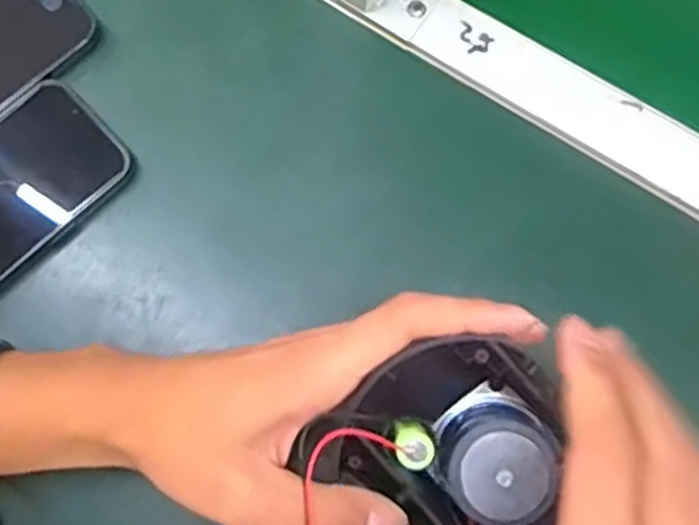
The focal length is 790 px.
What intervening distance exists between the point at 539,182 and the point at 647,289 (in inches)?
3.03

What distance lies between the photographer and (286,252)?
0.42 meters

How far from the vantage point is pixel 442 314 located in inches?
12.40

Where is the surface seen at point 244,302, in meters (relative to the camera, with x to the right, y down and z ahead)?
(-0.055, 0.018, 0.404)

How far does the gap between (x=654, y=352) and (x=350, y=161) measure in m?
0.18

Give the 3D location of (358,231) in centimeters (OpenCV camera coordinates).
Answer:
(0.4, -1.9, 43.0)

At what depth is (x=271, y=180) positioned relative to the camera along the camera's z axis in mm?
423

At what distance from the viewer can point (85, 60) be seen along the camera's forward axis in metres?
0.42

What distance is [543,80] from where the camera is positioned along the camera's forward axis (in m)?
0.44

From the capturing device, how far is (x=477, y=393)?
36.5 centimetres

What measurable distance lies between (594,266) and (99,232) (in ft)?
0.86

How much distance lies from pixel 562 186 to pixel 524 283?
0.06 metres

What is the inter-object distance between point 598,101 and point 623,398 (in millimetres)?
197

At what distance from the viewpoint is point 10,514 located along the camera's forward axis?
0.37 meters

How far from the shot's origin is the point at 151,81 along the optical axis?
42.4cm

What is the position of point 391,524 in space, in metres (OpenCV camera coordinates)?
(0.014, 0.097, 0.318)

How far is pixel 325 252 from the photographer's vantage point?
0.42 meters

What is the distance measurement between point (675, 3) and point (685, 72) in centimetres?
5.4
